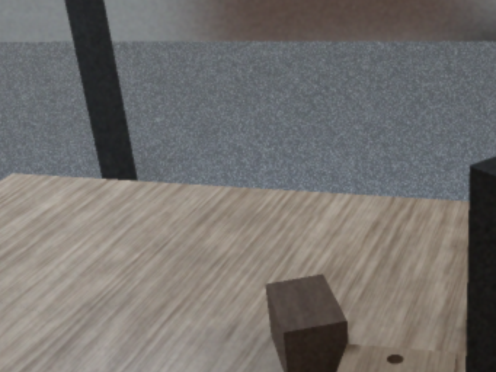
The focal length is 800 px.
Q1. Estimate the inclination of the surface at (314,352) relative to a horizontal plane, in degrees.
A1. 90°

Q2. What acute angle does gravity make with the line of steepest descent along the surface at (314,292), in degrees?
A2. 90°

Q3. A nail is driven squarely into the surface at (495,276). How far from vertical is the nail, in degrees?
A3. 90°

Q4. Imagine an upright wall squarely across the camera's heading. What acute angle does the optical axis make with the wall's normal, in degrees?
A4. 22°

